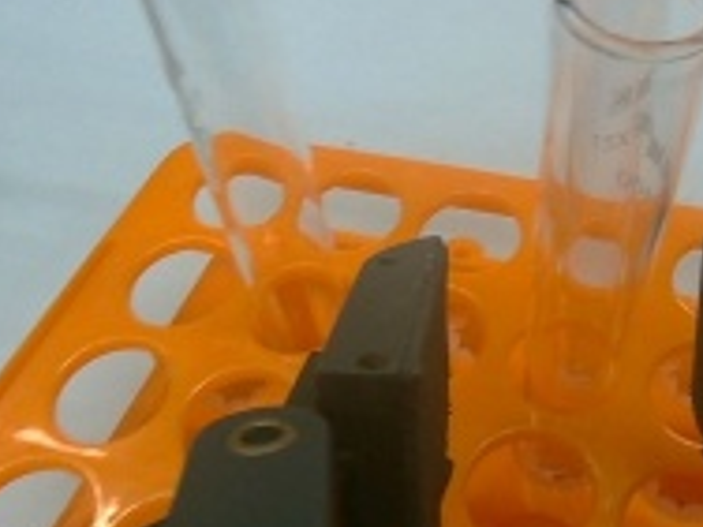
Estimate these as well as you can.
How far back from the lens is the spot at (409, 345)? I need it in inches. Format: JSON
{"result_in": 3.1}
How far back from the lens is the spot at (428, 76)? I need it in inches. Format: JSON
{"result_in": 10.0}
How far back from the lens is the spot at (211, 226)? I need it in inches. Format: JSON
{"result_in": 6.2}
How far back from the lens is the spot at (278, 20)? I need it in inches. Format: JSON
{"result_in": 11.3}
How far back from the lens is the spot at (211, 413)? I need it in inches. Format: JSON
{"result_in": 5.2}
